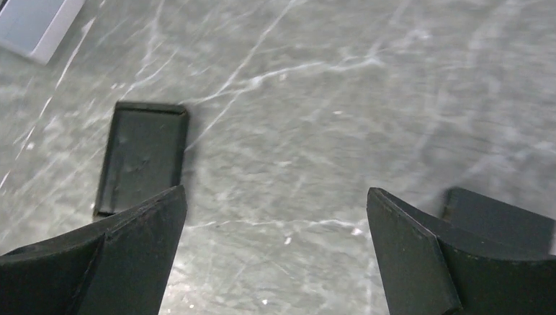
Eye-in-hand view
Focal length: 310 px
Of the point at (410, 213) and the point at (34, 7), which sits deeper in the scene?

the point at (34, 7)

Distance of the point at (457, 35) from the lens (millimeters)?

360 millimetres

How distant is the point at (34, 7) from the point at (29, 66) (millimeters)?

72 millimetres

